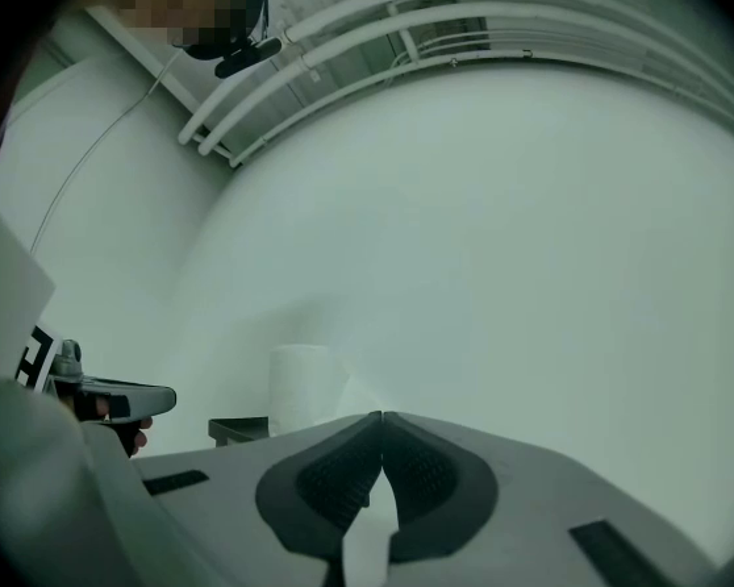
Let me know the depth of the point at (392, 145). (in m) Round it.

Approximately 0.46 m.

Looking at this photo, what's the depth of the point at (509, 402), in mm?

Approximately 151 mm.

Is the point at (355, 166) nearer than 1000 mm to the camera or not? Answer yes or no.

Yes.

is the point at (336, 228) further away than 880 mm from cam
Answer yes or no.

No.

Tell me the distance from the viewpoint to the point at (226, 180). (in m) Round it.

Approximately 1.43 m.

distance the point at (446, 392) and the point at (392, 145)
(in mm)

Approximately 565 mm.

